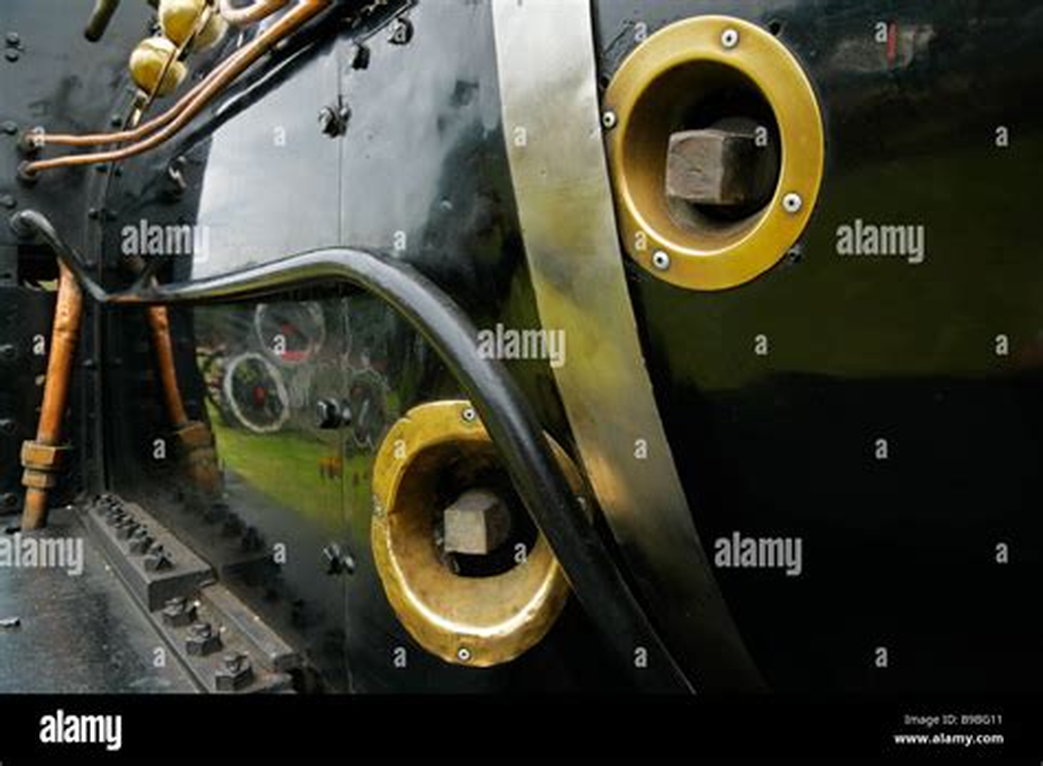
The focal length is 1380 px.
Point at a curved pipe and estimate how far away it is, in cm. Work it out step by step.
Location: (487, 403)
Endpoints: (25, 212), (685, 681)
Span in the image = √((685 − 25)² + (681 − 212)²) = 810 px
Actual span ≈ 43.8 cm
Depth = focal length × actual span ÷ span in the image = 1380 × 43.8 ÷ 810 = 74.6 cm
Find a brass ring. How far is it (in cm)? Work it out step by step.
Location: (648, 166)
Endpoints: (709, 289), (711, 16)
Span in the image = √((711 − 709)² + (289 − 16)²) = 273 px
Actual span ≈ 13.8 cm
Depth = focal length × actual span ÷ span in the image = 1380 × 13.8 ÷ 273 = 69.8 cm
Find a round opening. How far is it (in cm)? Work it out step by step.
Location: (705, 150)
Endpoints: (703, 60), (705, 249)
Span in the image = √((705 − 703)² + (249 − 60)²) = 189 px
Actual span ≈ 9.8 cm
Depth = focal length × actual span ÷ span in the image = 1380 × 9.8 ÷ 189 = 71.6 cm
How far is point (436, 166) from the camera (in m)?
0.842
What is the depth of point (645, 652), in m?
0.739
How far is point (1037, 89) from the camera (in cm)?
62.3
